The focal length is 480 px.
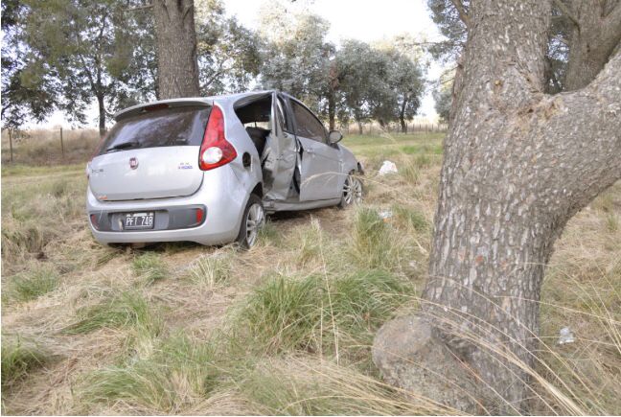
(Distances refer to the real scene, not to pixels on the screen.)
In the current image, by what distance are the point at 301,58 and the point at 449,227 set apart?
3220 cm

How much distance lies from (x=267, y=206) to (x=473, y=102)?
328cm

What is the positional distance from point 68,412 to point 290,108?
14.3ft

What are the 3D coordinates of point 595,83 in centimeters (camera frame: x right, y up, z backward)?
(120, 52, -202)

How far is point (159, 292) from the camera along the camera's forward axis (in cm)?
360

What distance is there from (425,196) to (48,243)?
4.63 metres

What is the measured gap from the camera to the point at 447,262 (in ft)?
7.44

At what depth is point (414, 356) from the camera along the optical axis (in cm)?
204

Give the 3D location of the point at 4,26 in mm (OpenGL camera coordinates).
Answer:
(-14205, 8447, -22312)

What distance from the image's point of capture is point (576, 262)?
3.77 metres

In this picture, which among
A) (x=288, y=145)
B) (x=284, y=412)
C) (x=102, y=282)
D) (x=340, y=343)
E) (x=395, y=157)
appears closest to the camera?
(x=284, y=412)

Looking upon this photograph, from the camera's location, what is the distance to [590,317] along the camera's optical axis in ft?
9.51

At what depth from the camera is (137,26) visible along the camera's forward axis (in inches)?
848

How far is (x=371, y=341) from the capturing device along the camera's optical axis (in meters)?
2.53

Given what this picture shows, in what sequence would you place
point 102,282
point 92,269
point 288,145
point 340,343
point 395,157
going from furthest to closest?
point 395,157
point 288,145
point 92,269
point 102,282
point 340,343

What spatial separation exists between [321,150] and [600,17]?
15.6 feet

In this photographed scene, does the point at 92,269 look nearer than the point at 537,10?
No

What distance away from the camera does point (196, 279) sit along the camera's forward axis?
12.5 ft

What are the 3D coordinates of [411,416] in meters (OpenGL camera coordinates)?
(0.40, -0.83, -1.92)

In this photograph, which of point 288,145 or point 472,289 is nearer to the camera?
point 472,289

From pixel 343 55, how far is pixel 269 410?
33.5 m

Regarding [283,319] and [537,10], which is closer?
[537,10]

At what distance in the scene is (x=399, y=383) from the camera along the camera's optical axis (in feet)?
6.79
